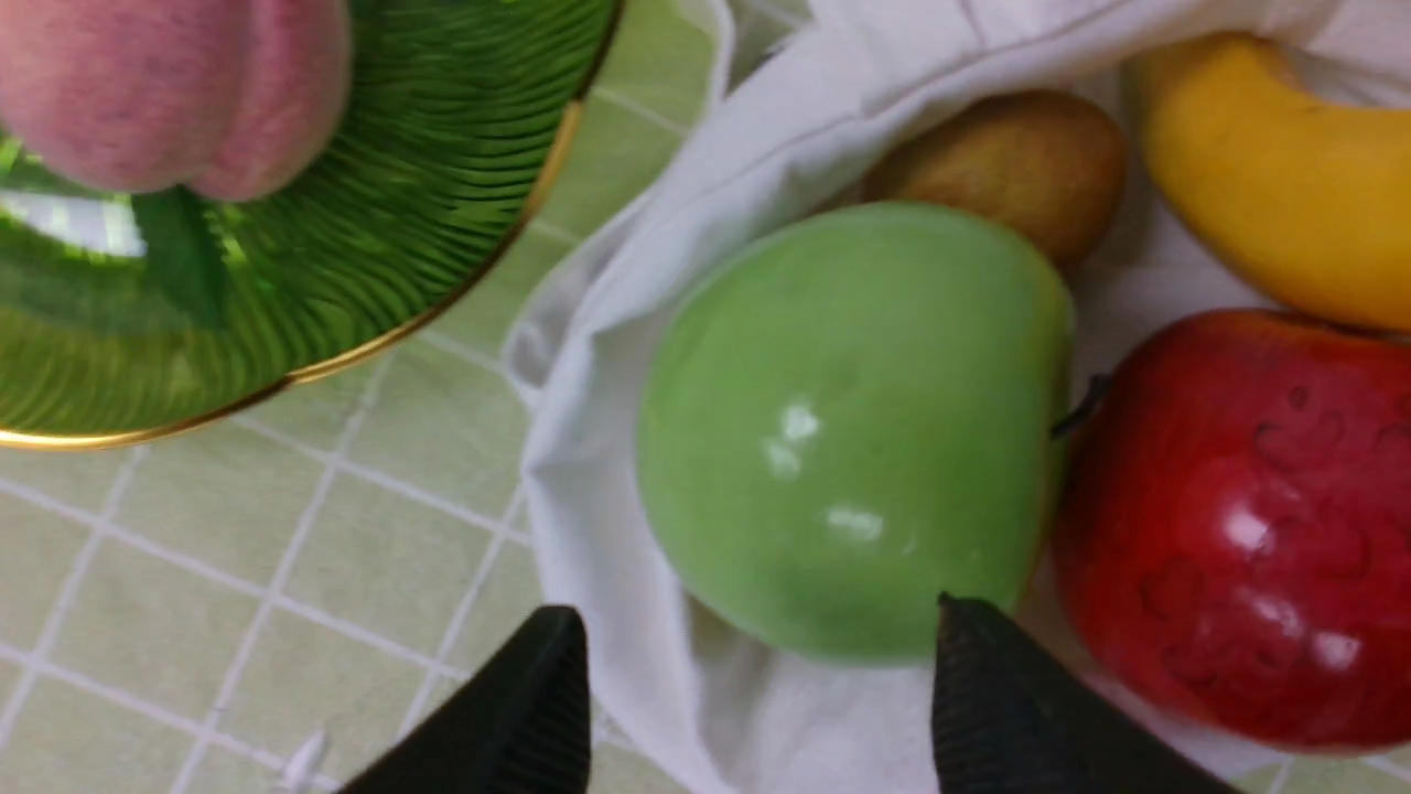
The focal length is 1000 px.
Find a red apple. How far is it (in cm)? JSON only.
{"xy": [1235, 518], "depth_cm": 16.6}
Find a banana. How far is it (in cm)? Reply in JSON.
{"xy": [1268, 188], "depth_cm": 18.4}
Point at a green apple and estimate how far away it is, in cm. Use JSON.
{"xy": [849, 431], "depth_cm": 15.3}
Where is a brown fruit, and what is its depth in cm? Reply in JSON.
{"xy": [1003, 167], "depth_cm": 20.3}
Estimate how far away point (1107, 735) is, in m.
0.084
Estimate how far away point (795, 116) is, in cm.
18.6
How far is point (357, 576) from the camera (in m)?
0.278
